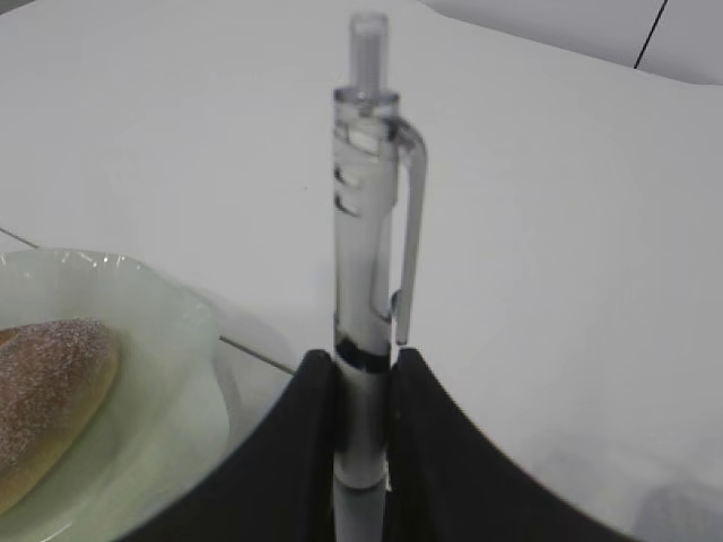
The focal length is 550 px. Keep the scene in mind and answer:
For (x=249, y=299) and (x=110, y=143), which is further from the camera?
(x=110, y=143)

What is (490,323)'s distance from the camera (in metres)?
0.389

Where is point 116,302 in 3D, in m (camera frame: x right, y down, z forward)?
(-0.151, 0.032, 0.340)

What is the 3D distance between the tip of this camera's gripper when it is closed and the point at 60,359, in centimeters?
21.9

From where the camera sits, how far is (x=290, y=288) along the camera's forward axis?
0.400m

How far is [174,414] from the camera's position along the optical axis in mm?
308

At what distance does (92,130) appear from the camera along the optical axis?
1.697ft

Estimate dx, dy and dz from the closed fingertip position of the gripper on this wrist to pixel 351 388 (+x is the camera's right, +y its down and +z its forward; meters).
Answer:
(-0.001, 0.002, -0.012)

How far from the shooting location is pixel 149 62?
2.006 ft

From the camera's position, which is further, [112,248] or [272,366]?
[112,248]

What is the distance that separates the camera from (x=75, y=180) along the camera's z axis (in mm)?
468

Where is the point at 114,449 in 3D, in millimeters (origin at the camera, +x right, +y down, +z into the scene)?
(-137, 110, 308)

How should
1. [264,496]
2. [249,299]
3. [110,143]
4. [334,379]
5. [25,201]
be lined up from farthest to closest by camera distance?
1. [110,143]
2. [25,201]
3. [249,299]
4. [334,379]
5. [264,496]

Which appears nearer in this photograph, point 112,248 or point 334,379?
point 334,379

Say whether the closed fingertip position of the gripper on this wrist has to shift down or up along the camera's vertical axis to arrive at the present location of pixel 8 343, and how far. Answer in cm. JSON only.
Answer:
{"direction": "down", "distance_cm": 2.2}

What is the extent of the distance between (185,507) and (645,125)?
2.067 ft

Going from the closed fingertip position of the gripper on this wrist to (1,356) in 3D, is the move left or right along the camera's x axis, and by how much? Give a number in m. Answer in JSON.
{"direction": "left", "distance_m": 0.175}

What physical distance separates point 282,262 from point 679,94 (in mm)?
510

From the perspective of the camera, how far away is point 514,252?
44.1 cm

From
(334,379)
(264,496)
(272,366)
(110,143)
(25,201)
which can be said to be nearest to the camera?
(264,496)

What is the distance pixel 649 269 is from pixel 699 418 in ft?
0.419

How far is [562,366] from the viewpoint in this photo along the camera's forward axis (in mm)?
368

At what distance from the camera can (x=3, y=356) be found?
0.890 ft

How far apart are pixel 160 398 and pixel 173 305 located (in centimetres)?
5.3

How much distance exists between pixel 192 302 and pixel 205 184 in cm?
17.6

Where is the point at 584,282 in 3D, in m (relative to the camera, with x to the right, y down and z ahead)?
(0.168, 0.025, 0.423)

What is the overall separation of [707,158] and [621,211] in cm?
14.5
